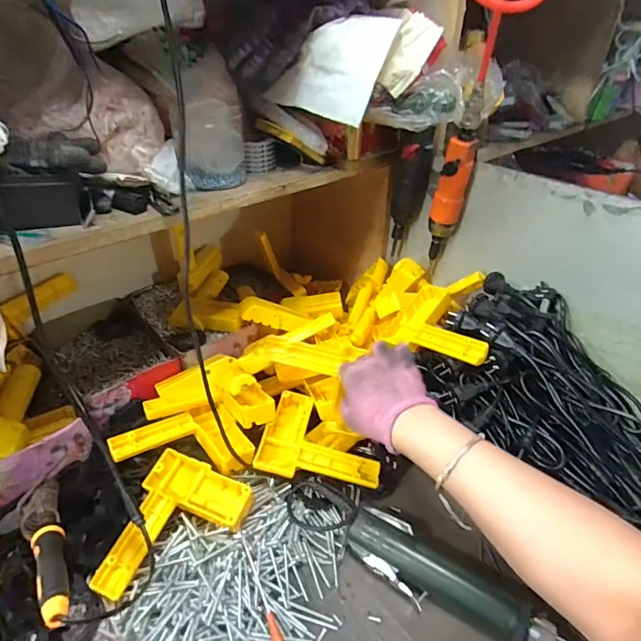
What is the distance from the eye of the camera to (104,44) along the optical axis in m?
0.49

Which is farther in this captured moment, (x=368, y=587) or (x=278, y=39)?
(x=278, y=39)

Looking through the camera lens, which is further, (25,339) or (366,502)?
(25,339)

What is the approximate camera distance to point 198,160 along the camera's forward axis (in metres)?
0.51

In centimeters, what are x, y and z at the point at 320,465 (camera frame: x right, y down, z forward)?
(0.0, 17.2, 51.2)

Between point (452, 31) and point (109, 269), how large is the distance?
0.62m

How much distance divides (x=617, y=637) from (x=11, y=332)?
2.468 ft

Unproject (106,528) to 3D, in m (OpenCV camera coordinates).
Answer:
(-0.228, 0.222, 0.461)

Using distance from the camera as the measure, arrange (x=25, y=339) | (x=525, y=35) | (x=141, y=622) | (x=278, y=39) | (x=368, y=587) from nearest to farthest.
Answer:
(x=141, y=622), (x=368, y=587), (x=278, y=39), (x=25, y=339), (x=525, y=35)

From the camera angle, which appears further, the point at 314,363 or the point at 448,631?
the point at 314,363

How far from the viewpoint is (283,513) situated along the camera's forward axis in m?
0.49

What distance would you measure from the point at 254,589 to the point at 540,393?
393 mm

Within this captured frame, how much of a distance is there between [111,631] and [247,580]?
12.5cm

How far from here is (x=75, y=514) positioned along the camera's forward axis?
478mm

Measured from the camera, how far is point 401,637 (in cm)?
41.1

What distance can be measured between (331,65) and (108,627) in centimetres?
63.2

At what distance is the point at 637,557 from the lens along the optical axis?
300 millimetres

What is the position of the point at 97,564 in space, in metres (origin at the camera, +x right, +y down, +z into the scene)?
(-0.227, 0.248, 0.438)

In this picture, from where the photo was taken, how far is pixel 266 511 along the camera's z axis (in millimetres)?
491

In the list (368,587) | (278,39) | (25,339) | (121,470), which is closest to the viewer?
(368,587)

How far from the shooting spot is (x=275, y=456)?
516 mm

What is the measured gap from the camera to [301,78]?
530 millimetres

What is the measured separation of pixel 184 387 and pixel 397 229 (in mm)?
414
